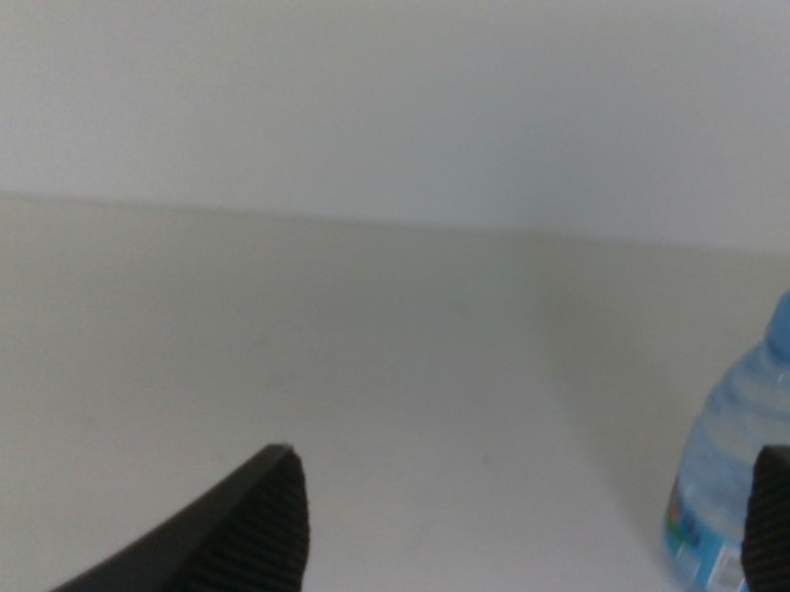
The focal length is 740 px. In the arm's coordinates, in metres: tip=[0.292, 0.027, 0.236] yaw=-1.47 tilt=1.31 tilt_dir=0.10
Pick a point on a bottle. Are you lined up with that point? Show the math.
Bottle: pixel (767, 407)
Spot straight below the gripper: below the picture
Offset right in the picture ≈ 0.102 m
Offset up in the picture ≈ 0.132 m
Picture right, in the arm's axes = (cos(yaw), sin(yaw)) = (cos(-1.47), sin(-1.47)) = (0.101, -0.995)
Picture up, in the arm's axes = (-sin(yaw), cos(yaw)) = (0.995, 0.101)
Move = offset right × picture right + offset up × picture up = 0.102 × (0.101, -0.995) + 0.132 × (0.995, 0.101) = (0.142, -0.088) m
Goal = tip + move = (0.292, 0.027) + (0.142, -0.088) = (0.434, -0.061) m
Distance to move = √(0.142² + (-0.088)²) = 0.167 m
Lined up (within 0.02 m)? 0.167 ≥ 0.02, so no
